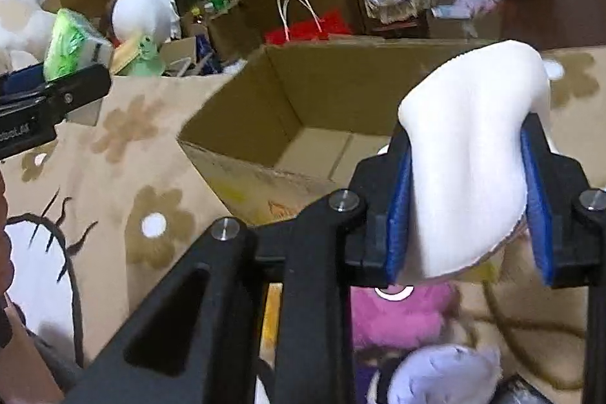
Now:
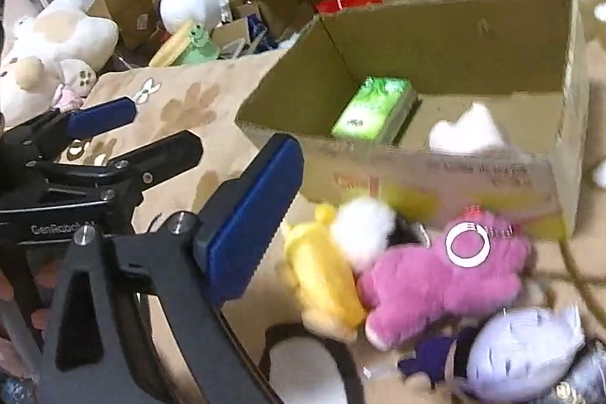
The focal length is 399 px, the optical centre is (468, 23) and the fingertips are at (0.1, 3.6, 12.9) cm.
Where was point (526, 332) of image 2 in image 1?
[445, 365]
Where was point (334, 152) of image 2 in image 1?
[270, 180]
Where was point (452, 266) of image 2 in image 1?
[377, 300]
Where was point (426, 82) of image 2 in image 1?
[364, 122]
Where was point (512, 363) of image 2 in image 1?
[431, 393]
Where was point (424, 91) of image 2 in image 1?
[362, 131]
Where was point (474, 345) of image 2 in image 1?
[395, 375]
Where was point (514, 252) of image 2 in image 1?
[437, 290]
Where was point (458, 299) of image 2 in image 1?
[382, 332]
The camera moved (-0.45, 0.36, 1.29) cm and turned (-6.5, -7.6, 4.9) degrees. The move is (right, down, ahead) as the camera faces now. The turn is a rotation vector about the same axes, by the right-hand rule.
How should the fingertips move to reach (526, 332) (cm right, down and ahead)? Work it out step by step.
Same point in image 1: (445, 365)
Lens distortion: too large to triangulate
Estimated depth ~ 14.2 cm
Right of the camera ~ 2.6 cm
Down from the camera ~ 14.3 cm
From the fingertips = (right, down, depth) - fingertips = (2.6, 14.3, 14.2) - (0.1, 3.6, 12.9) = (2.5, 10.7, 1.3) cm
Between the fingers? no
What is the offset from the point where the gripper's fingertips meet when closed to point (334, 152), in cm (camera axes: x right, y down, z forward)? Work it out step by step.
Same point in image 1: (270, 180)
Lens distortion: too large to triangulate
Estimated depth ~ 22.6 cm
Right of the camera ~ -8.2 cm
Down from the camera ~ 7.9 cm
From the fingertips = (right, down, depth) - fingertips = (-8.2, 7.9, 22.6) - (0.1, 3.6, 12.9) = (-8.3, 4.3, 9.7) cm
Between the fingers? no
